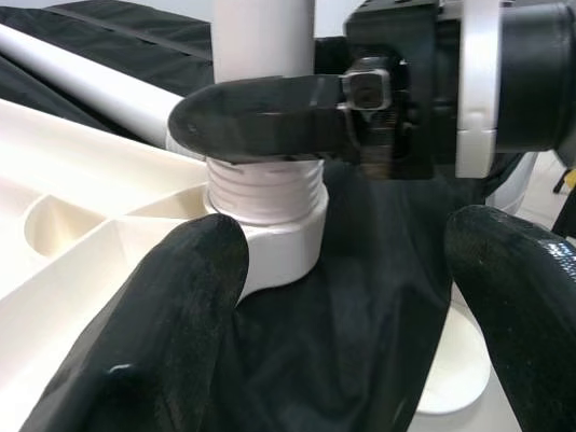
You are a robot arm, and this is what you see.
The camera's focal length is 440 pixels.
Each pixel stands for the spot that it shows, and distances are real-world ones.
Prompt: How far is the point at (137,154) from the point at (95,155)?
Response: 2.3 centimeters

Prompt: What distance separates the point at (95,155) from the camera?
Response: 22.6 centimeters

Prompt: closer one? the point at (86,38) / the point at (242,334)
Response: the point at (242,334)

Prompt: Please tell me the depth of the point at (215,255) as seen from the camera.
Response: 8.3 centimeters

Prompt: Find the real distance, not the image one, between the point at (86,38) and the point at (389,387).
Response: 43.7 centimeters

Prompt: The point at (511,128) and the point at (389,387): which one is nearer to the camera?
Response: the point at (511,128)

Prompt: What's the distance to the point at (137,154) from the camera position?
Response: 22.2 centimeters

